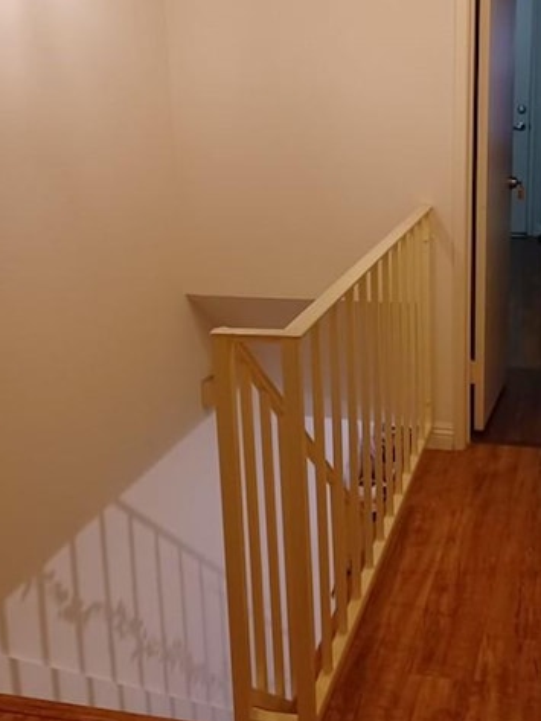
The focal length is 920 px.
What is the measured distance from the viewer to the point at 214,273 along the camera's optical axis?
3925 millimetres

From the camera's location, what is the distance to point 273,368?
4.21 metres

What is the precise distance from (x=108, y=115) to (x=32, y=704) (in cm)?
197

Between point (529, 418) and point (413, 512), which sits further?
point (529, 418)

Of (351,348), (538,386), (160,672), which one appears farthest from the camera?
(538,386)

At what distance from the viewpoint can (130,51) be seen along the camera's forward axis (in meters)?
3.41

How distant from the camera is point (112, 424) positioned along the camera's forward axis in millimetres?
3465

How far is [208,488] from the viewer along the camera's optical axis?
13.6 ft

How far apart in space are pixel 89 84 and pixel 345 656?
2031 millimetres

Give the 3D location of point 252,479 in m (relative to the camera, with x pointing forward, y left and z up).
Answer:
(1.98, 0.04, -0.25)

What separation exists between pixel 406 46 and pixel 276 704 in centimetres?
235

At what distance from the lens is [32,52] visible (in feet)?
9.33

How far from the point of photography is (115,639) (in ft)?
11.2

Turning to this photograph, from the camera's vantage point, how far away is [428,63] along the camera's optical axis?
3330mm

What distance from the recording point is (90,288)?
10.7 feet

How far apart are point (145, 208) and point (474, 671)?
213cm

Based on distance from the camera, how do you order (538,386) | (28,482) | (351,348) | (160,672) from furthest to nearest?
(538,386) > (160,672) > (28,482) > (351,348)

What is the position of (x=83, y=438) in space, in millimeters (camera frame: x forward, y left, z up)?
(3267, 645, -267)

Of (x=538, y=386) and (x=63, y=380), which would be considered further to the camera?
(x=538, y=386)

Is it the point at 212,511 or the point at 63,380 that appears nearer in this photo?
the point at 63,380

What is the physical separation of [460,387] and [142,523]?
136cm

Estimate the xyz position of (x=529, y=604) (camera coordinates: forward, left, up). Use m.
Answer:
(2.61, -0.74, -0.70)

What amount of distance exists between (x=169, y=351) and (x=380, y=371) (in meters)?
1.29
